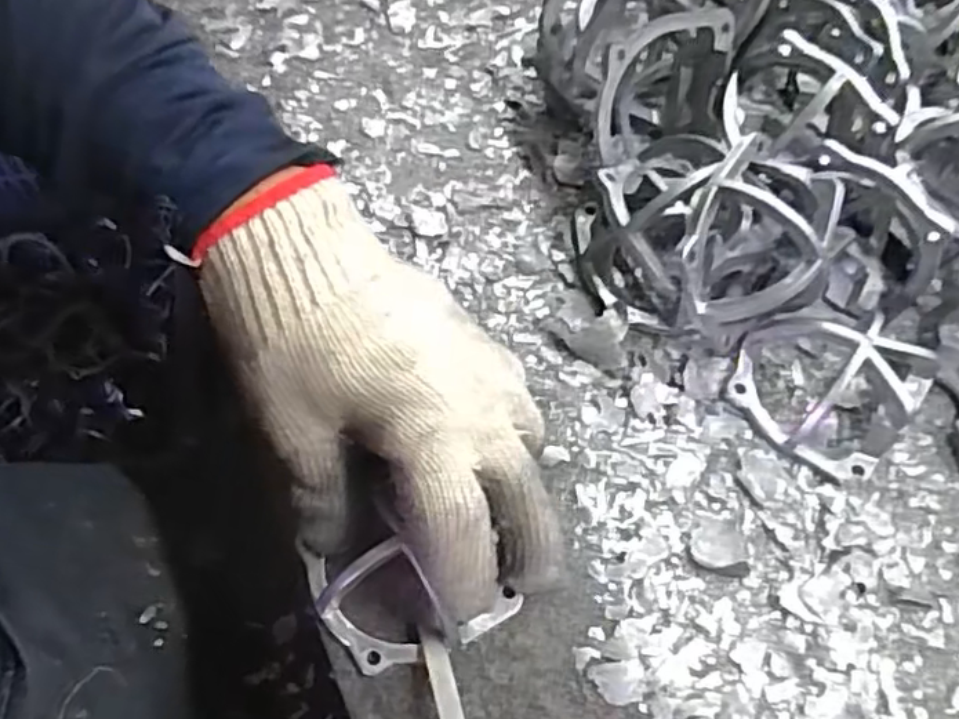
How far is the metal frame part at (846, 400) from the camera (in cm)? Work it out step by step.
Edges: (749, 334), (899, 434)
Actual span ≈ 8.2 cm
Span in pixels = √((899 − 749)² + (434 − 334)²) = 180 px
Focal length ≈ 810 px
Distance from the camera = focal length × actual span / span in pixels = 810 × 8.2 / 180 = 36.9 cm
